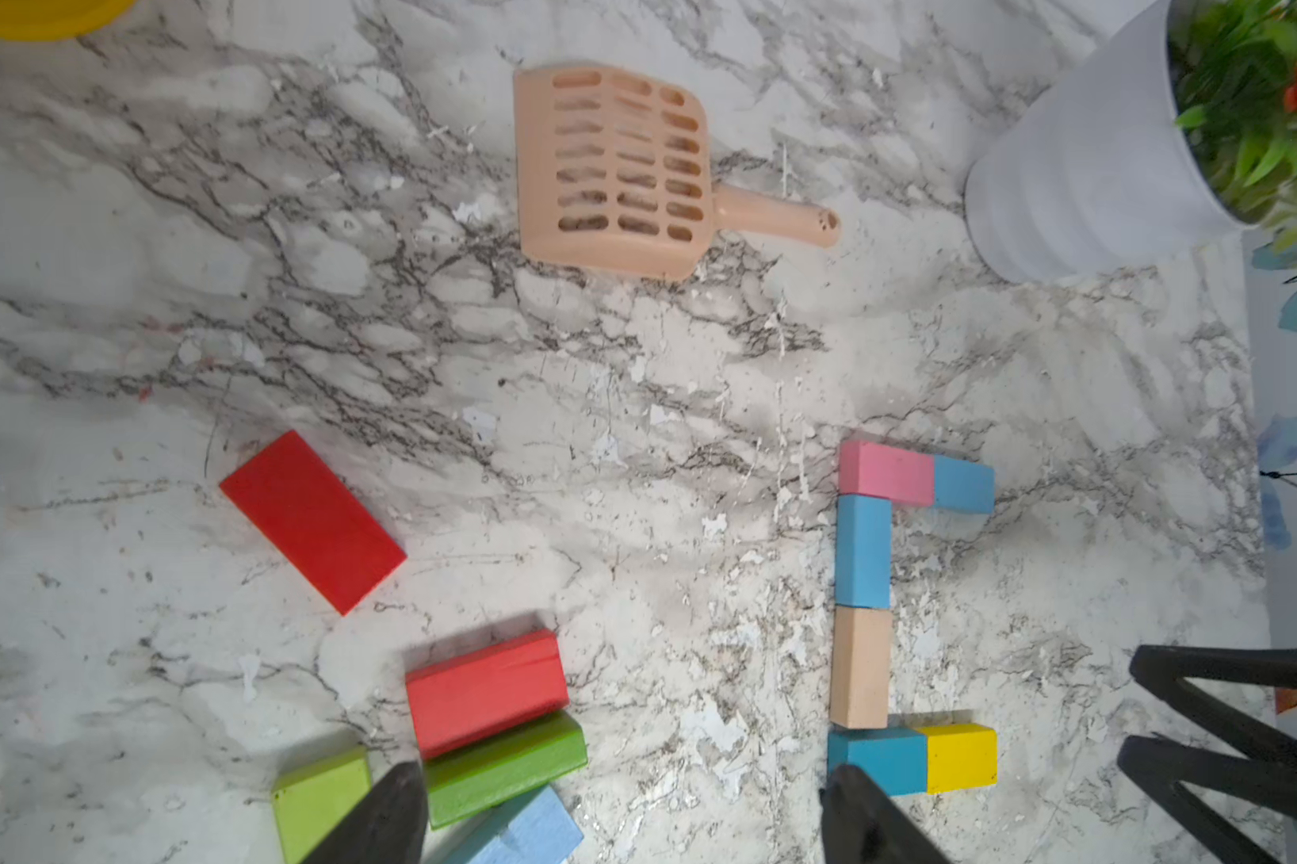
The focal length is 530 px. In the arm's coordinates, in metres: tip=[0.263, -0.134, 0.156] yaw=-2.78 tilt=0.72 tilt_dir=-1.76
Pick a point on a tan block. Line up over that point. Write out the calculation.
Tan block: at (864, 626)
Where the gripper would land: (484, 656)
Offset right in the picture ≈ 0.204 m
Offset up in the picture ≈ 0.001 m
Picture right, in the arm's axes = (cos(yaw), sin(yaw)) = (cos(-2.78), sin(-2.78)) = (-0.935, -0.354)
Picture up, in the arm's axes = (-sin(yaw), cos(yaw)) = (0.354, -0.935)
Move = offset right × picture right + offset up × picture up = 0.204 × (-0.935, -0.354) + 0.001 × (0.354, -0.935) = (-0.190, -0.073) m
Target = tip + move = (0.263, -0.134) + (-0.190, -0.073) = (0.073, -0.207) m
Length of the move = √((-0.190)² + (-0.073)²) = 0.204 m
Lined up before the move (within 0.02 m)? 0.204 ≥ 0.02, so no
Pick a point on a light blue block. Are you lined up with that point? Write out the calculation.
Light blue block: at (965, 481)
Where the gripper would land: (484, 656)
Offset right in the picture ≈ 0.292 m
Offset up in the picture ≈ 0.080 m
Picture right, in the arm's axes = (cos(yaw), sin(yaw)) = (cos(-2.78), sin(-2.78)) = (-0.935, -0.354)
Picture up, in the arm's axes = (-sin(yaw), cos(yaw)) = (0.354, -0.935)
Move = offset right × picture right + offset up × picture up = 0.292 × (-0.935, -0.354) + 0.080 × (0.354, -0.935) = (-0.245, -0.178) m
Target = tip + move = (0.263, -0.134) + (-0.245, -0.178) = (0.018, -0.312) m
Length of the move = √((-0.245)² + (-0.178)²) = 0.303 m
Lined up (within 0.02 m)? 0.303 ≥ 0.02, so no
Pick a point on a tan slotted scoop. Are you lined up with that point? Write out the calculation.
Tan slotted scoop: at (626, 207)
Where the gripper would land: (484, 656)
Offset right in the picture ≈ 0.056 m
Offset up in the picture ≈ 0.187 m
Picture right, in the arm's axes = (cos(yaw), sin(yaw)) = (cos(-2.78), sin(-2.78)) = (-0.935, -0.354)
Picture up, in the arm's axes = (-sin(yaw), cos(yaw)) = (0.354, -0.935)
Move = offset right × picture right + offset up × picture up = 0.056 × (-0.935, -0.354) + 0.187 × (0.354, -0.935) = (0.014, -0.195) m
Target = tip + move = (0.263, -0.134) + (0.014, -0.195) = (0.277, -0.329) m
Length of the move = √(0.014² + (-0.195)²) = 0.196 m
Lined up (within 0.02 m)? 0.196 ≥ 0.02, so no
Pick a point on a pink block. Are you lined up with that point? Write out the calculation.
Pink block: at (891, 475)
Where the gripper would land: (484, 656)
Offset right in the picture ≈ 0.229 m
Offset up in the picture ≈ 0.080 m
Picture right, in the arm's axes = (cos(yaw), sin(yaw)) = (cos(-2.78), sin(-2.78)) = (-0.935, -0.354)
Picture up, in the arm's axes = (-sin(yaw), cos(yaw)) = (0.354, -0.935)
Move = offset right × picture right + offset up × picture up = 0.229 × (-0.935, -0.354) + 0.080 × (0.354, -0.935) = (-0.186, -0.156) m
Target = tip + move = (0.263, -0.134) + (-0.186, -0.156) = (0.077, -0.290) m
Length of the move = √((-0.186)² + (-0.156)²) = 0.243 m
Lined up (within 0.02 m)? 0.243 ≥ 0.02, so no
